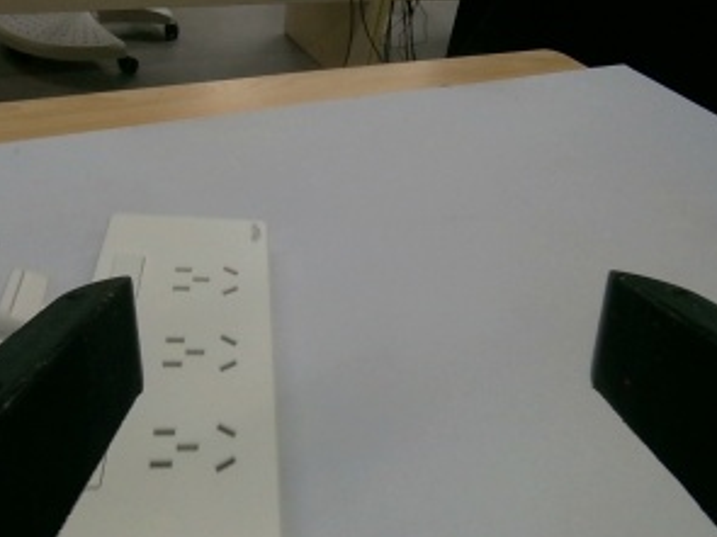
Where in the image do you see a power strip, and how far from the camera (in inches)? (200, 389), 8 inches
